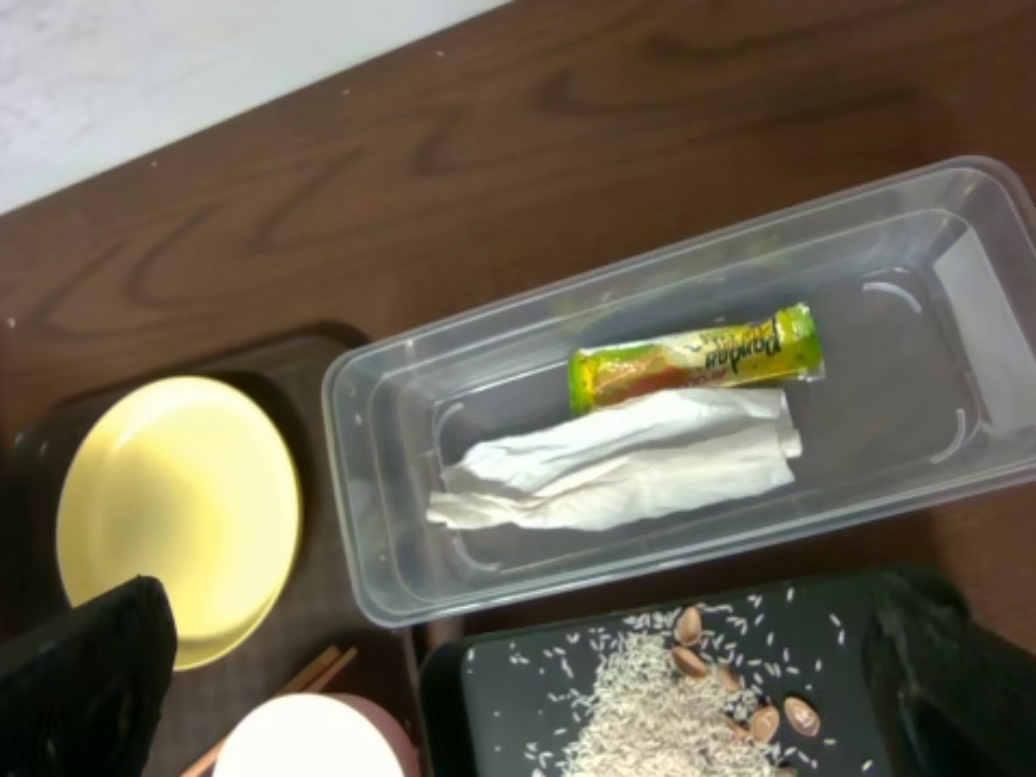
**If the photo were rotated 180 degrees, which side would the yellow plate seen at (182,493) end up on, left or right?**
right

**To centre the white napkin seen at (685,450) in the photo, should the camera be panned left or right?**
right

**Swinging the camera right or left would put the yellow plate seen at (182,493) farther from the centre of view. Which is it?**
right

